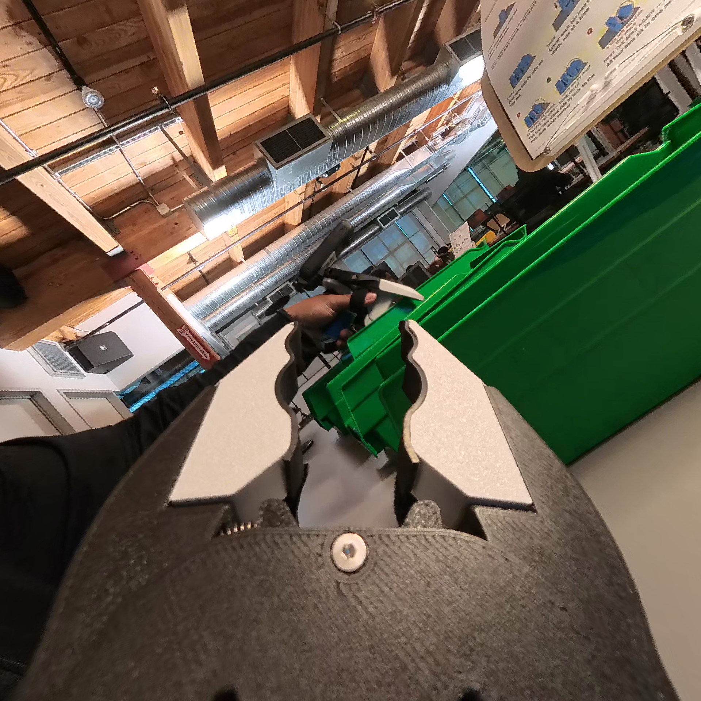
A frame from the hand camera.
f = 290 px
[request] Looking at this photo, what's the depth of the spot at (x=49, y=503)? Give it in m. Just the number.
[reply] 0.278
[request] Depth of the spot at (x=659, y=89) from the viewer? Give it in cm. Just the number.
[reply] 412.3
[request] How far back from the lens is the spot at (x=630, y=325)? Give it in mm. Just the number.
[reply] 146
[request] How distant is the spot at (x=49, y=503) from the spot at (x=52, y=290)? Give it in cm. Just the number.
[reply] 364.1
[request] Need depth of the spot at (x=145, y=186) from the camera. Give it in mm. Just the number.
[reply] 2853
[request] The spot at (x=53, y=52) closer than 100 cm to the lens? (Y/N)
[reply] N
